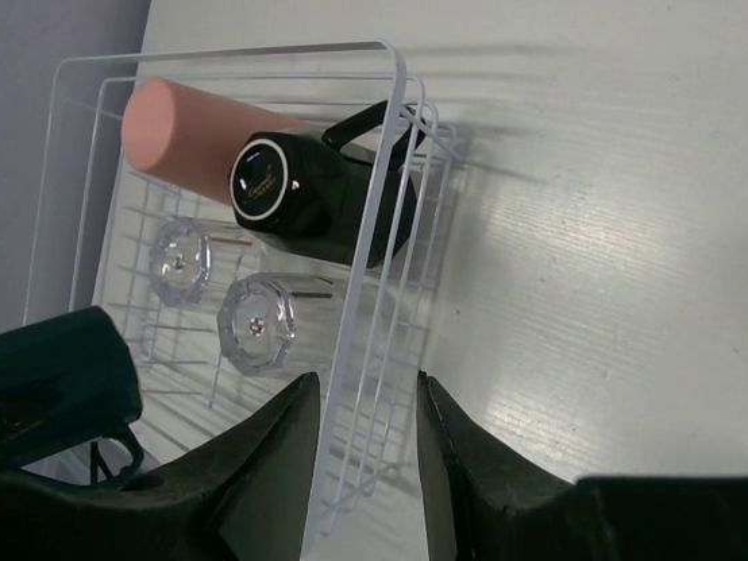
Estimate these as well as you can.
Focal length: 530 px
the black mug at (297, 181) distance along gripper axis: 0.167 meters
